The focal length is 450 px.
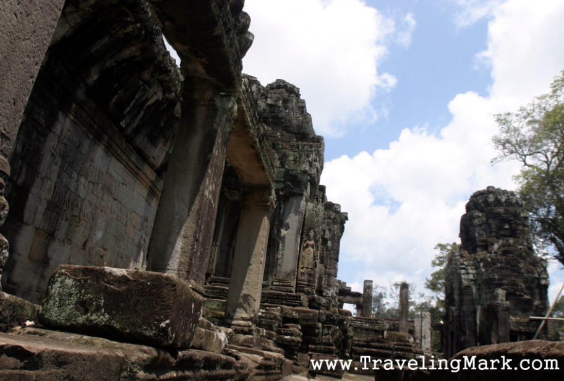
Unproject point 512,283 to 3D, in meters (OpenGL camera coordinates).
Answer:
(13.68, -5.51, -26.67)

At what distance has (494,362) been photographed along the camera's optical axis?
2.89 metres

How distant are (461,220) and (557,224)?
919cm

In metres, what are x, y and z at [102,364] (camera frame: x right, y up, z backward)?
(-0.85, -0.83, -2.13)

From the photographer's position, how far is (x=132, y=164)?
741 centimetres

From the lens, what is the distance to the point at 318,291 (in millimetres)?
16906

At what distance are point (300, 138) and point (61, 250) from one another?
9.58 meters

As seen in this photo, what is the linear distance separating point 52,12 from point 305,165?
1081 cm

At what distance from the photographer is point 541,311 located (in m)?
25.7

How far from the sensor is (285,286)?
1197cm

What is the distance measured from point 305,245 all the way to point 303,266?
65 cm

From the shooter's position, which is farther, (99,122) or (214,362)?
(99,122)

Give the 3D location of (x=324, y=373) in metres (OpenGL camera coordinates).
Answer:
(0.81, -3.50, -8.62)

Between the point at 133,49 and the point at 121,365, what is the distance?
4846 mm

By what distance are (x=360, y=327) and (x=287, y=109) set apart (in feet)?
25.2

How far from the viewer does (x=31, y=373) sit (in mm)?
1820

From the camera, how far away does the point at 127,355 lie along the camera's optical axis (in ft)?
7.75

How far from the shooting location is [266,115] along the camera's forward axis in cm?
1507

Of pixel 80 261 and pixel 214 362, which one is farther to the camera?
pixel 80 261

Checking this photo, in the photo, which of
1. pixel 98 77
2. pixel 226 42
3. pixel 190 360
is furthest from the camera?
pixel 98 77

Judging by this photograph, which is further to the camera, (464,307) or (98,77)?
(464,307)

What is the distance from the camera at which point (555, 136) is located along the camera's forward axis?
20661 mm

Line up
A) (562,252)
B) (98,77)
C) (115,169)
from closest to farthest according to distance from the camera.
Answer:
(98,77)
(115,169)
(562,252)
